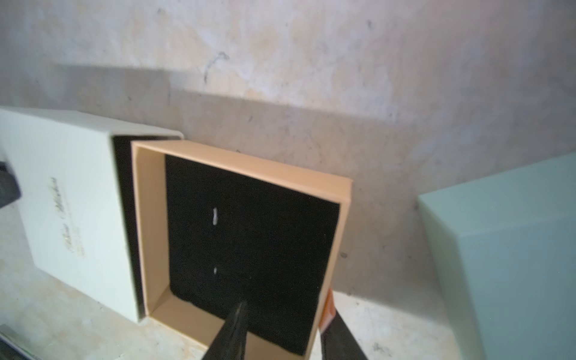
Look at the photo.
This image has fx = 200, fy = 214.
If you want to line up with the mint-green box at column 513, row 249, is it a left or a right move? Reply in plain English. To line up with the mint-green box at column 513, row 249, the gripper must shift right.
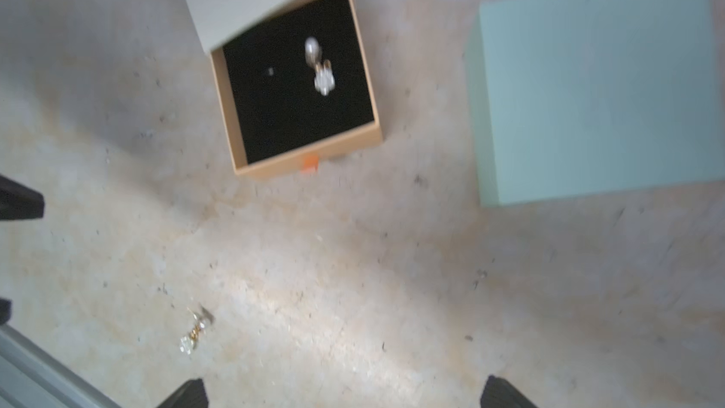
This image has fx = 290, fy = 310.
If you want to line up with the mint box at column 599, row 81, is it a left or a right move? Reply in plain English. To line up with the mint box at column 599, row 81, the gripper must shift right.
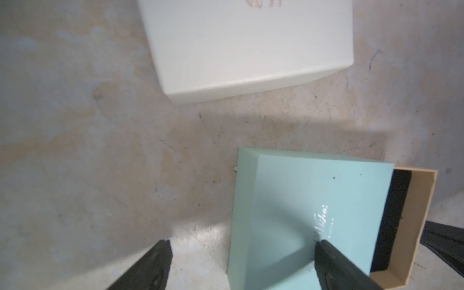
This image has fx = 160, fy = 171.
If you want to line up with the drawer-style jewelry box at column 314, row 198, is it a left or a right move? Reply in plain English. To line up with the drawer-style jewelry box at column 314, row 198, the gripper must shift right.
